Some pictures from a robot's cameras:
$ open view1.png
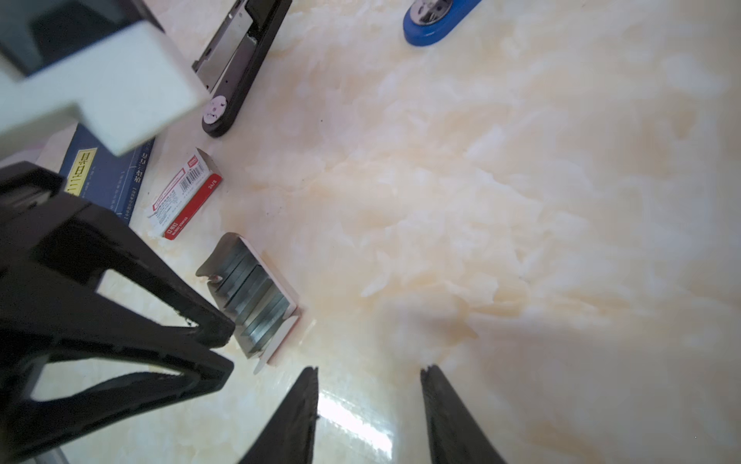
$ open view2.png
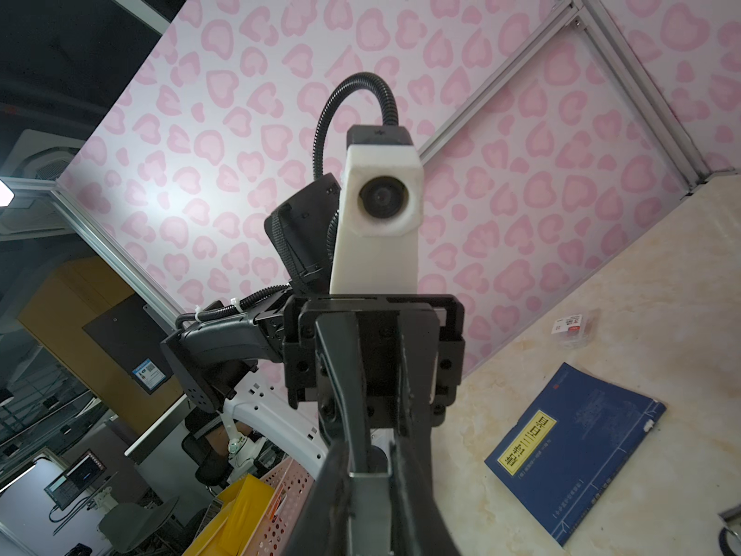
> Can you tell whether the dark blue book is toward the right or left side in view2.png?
Right.
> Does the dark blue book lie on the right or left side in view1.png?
Left.
